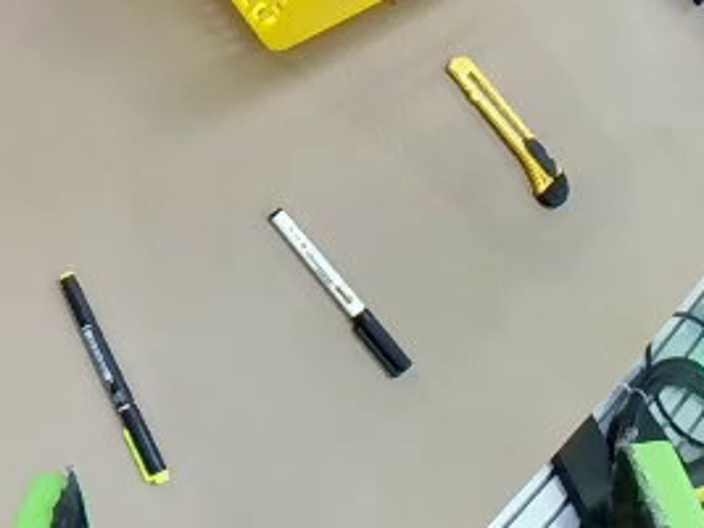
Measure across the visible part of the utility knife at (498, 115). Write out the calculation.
True size: about 14.4 cm
Edge pixels: (457, 58), (562, 204)
Size in the image = sqrt((562 - 457)^2 + (204 - 58)^2) = 180 px
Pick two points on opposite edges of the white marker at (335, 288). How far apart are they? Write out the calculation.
True size: about 13.8 cm
Edge pixels: (274, 211), (404, 374)
Size in the image = sqrt((404 - 274)^2 + (374 - 211)^2) = 208 px
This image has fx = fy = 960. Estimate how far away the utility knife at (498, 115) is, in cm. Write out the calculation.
Depth = focal length * true size / size in the image = 960 * 14.4 / 180 = 76.8 cm
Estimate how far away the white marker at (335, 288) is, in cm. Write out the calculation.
Depth = focal length * true size / size in the image = 960 * 13.8 / 208 = 63.7 cm
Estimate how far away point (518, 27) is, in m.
0.819
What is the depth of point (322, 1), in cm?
61.9
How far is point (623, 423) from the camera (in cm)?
86.8
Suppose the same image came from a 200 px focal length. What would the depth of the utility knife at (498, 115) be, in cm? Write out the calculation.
Depth = focal length * true size / size in the image = 200 * 14.4 / 180 = 16.0 cm
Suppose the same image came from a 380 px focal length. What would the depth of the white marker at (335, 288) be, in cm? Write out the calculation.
Depth = focal length * true size / size in the image = 380 * 13.8 / 208 = 25.2 cm
